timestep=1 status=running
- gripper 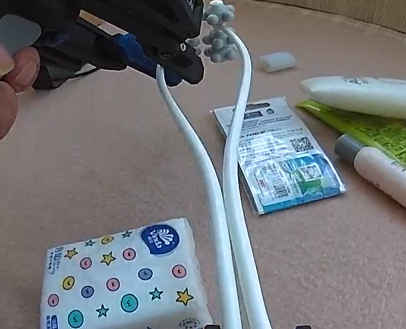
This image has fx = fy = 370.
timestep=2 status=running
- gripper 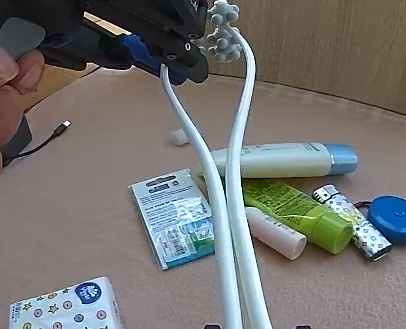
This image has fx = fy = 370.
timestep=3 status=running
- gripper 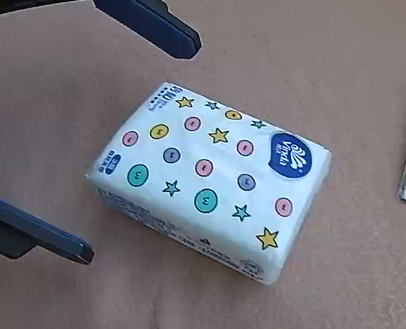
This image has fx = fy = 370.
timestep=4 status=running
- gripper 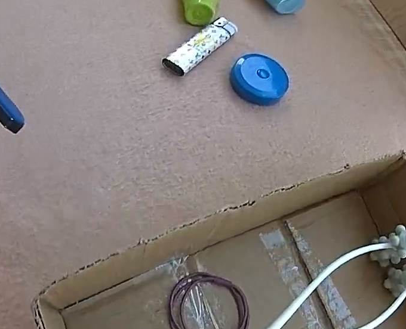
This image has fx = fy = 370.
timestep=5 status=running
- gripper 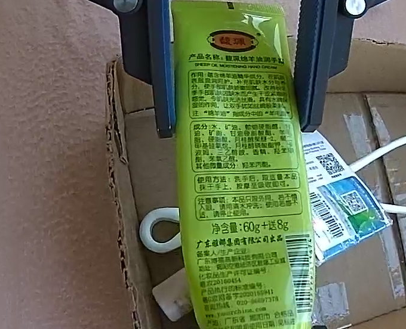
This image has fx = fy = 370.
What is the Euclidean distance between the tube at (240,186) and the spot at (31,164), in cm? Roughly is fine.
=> 15
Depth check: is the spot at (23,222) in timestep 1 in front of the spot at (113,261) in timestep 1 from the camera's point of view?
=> Nope.
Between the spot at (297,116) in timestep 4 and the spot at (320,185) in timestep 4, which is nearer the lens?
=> spot at (320,185) in timestep 4
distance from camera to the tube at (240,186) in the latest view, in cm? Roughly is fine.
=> 10
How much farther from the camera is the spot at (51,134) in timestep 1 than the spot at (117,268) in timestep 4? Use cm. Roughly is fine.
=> 12
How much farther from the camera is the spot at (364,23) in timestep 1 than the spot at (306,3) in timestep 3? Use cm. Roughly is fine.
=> 19
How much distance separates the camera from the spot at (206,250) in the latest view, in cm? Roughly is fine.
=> 10
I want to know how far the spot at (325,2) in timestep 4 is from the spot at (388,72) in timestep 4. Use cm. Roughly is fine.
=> 12
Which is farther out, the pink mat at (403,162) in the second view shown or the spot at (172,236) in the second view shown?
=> pink mat at (403,162) in the second view shown
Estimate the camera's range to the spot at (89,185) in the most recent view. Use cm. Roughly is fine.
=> 20
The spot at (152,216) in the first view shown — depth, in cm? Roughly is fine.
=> 21
